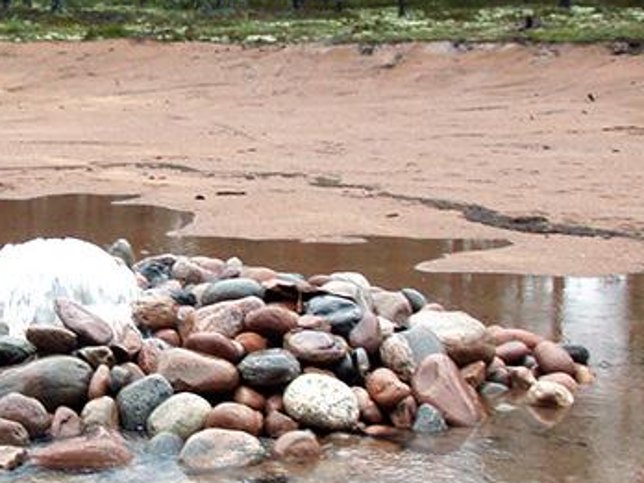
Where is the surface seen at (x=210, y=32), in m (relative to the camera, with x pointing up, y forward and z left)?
(3.82, 26.86, 2.05)

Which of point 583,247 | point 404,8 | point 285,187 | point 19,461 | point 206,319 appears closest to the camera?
point 19,461

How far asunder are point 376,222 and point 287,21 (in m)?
21.3

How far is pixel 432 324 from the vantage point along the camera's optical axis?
636cm

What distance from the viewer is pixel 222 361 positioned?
572 cm

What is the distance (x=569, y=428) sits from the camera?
18.5ft

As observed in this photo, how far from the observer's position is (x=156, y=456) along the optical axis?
17.0ft

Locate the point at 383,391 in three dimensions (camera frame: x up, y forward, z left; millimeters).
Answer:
(-580, 5708, -239)

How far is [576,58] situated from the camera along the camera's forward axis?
20.8 m

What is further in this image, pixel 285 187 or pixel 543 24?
pixel 543 24

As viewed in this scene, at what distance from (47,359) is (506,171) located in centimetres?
780

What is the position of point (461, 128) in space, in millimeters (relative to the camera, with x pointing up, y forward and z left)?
(1261, 16578, -1557)

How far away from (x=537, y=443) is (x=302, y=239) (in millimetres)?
4166

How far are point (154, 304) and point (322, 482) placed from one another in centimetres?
157

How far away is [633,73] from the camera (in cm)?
1962

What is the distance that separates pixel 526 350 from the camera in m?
6.45

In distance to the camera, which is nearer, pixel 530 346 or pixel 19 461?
pixel 19 461

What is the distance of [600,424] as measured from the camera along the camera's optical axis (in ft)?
18.6

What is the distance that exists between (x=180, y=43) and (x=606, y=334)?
1891 cm

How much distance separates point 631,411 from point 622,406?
8cm

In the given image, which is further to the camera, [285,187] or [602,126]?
[602,126]

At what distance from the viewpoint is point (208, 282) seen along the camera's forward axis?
7009 mm

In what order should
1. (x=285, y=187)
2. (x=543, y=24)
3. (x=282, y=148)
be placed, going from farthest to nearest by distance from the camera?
(x=543, y=24) → (x=282, y=148) → (x=285, y=187)
